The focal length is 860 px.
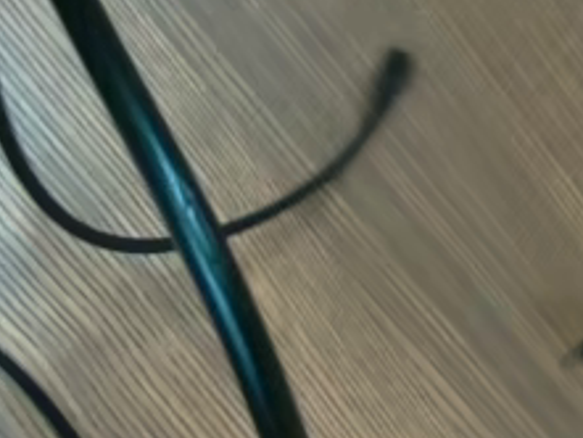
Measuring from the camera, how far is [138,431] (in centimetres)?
24.2

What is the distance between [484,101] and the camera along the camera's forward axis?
29.2 centimetres

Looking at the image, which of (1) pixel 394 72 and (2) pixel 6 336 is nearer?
(2) pixel 6 336

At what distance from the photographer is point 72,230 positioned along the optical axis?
24.0 centimetres

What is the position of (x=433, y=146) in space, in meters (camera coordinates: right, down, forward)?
(0.048, -0.024, 0.283)

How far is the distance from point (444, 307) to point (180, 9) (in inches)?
4.93

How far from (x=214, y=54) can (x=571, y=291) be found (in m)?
0.15

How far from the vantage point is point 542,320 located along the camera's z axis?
29.2cm

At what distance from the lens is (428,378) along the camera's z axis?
274 mm

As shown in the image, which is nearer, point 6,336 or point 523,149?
point 6,336

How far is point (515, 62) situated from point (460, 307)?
0.09 metres

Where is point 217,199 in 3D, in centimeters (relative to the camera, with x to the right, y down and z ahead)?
(-2.1, -0.6, 25.6)

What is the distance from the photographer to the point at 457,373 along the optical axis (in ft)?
0.91

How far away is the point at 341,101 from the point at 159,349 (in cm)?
9.6

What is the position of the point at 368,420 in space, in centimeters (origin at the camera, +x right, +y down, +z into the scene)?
(2.4, 6.3, 26.6)

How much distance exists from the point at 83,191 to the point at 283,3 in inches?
3.37

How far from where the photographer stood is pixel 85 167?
24.3cm

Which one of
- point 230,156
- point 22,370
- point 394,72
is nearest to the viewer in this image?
point 22,370

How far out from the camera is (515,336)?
287mm

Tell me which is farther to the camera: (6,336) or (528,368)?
(528,368)

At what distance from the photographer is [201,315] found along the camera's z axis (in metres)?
0.25

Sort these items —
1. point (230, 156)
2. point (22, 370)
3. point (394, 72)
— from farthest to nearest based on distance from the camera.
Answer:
point (394, 72) → point (230, 156) → point (22, 370)

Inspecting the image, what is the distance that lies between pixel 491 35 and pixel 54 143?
0.15 meters
